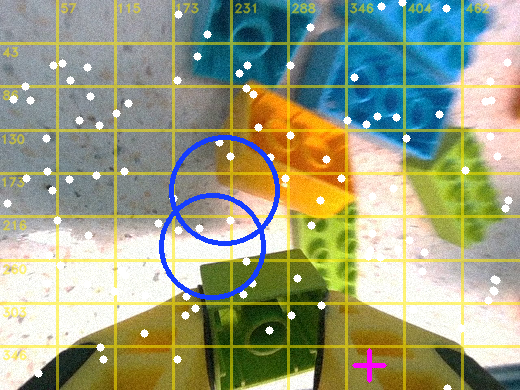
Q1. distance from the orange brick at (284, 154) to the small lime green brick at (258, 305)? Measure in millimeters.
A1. 49 millimetres

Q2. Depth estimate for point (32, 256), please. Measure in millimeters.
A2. 112 millimetres

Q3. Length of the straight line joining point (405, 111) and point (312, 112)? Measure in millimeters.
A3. 43 millimetres

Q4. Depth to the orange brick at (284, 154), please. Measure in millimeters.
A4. 107 millimetres

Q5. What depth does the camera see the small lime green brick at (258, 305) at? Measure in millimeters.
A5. 89 millimetres

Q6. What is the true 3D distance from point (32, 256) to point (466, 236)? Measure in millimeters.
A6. 204 millimetres

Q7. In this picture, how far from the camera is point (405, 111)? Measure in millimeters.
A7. 130 millimetres

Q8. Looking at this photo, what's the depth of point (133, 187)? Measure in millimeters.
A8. 119 millimetres

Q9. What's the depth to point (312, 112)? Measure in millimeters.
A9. 118 millimetres

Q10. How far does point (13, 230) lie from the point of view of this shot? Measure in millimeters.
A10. 108 millimetres

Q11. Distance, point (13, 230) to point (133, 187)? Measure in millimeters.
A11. 41 millimetres

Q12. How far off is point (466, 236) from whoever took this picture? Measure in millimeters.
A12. 172 millimetres

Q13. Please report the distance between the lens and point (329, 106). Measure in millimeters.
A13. 120 millimetres

